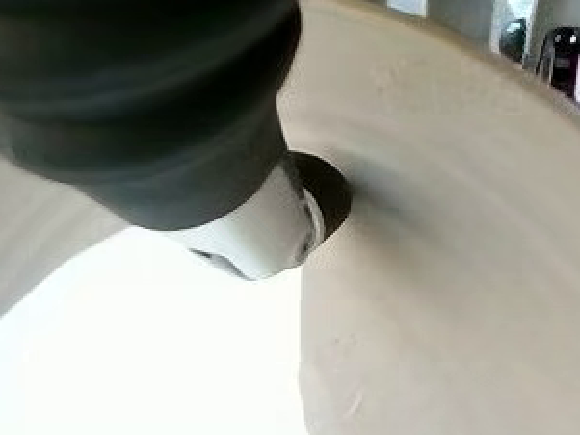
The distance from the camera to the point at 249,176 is 8 centimeters.
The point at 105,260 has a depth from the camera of 17 centimeters.
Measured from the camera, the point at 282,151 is 9 centimeters away.
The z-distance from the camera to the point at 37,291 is 17 centimeters.
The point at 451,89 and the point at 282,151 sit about 3 centimeters from each other.
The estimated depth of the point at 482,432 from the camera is 12 centimeters.
